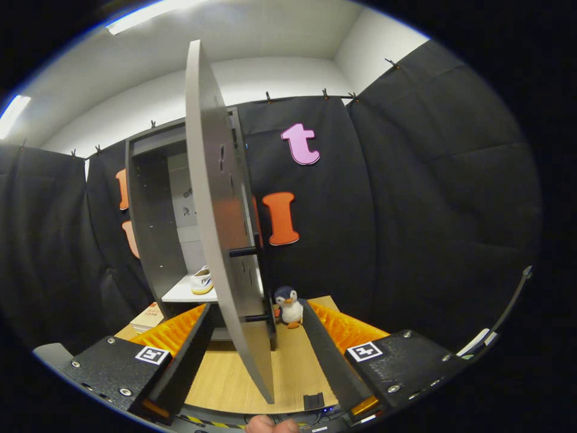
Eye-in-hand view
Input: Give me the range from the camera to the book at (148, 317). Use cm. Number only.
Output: 59.7
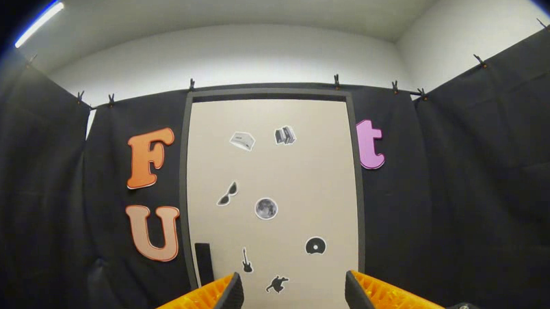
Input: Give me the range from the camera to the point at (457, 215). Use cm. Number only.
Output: 75.0
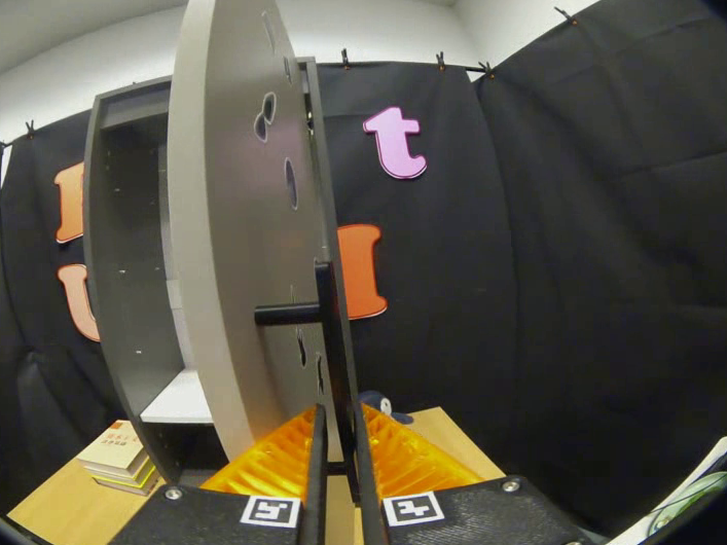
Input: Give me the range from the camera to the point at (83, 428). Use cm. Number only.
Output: 71.8
